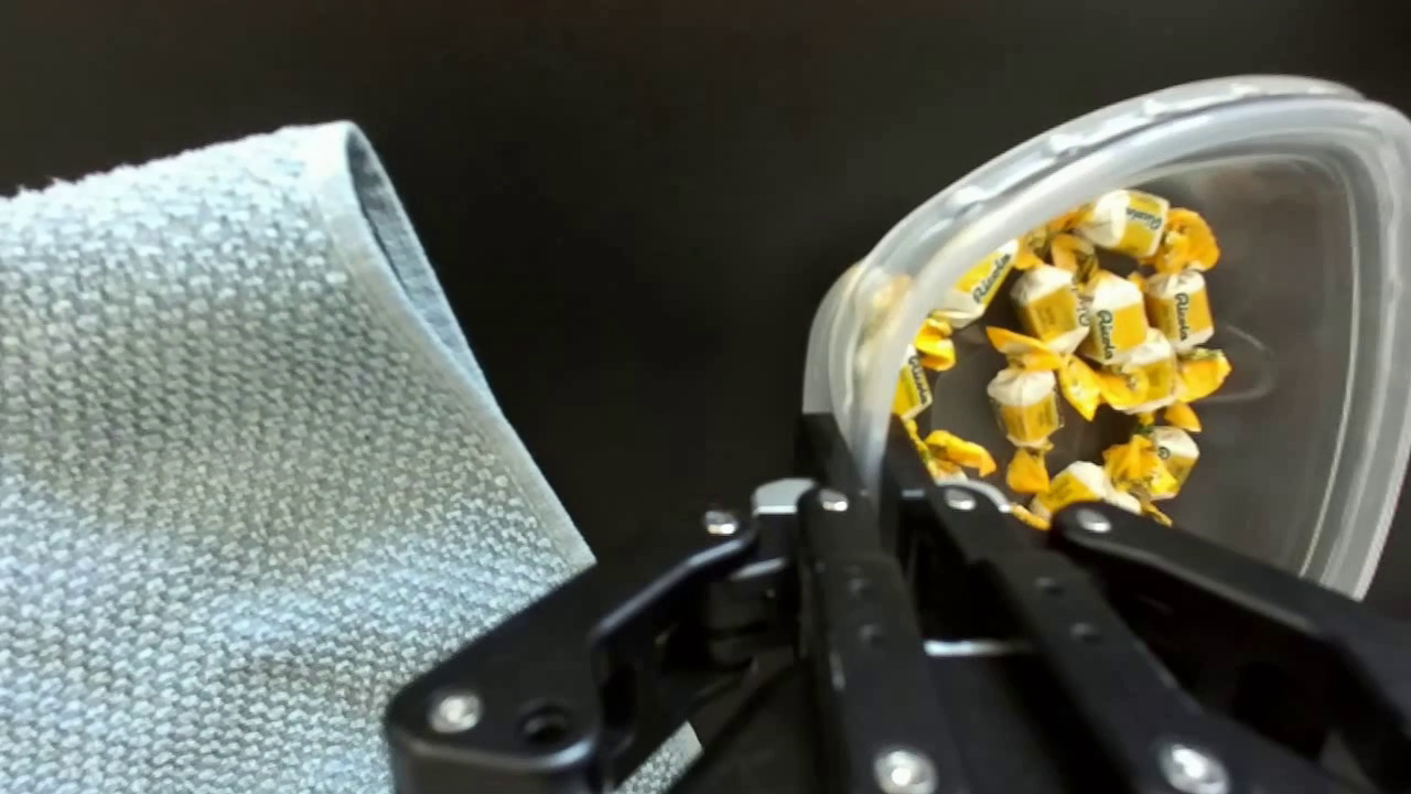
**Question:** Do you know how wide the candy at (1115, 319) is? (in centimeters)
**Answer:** 1.5 centimeters.

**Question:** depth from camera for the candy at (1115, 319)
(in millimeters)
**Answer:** 201 millimeters.

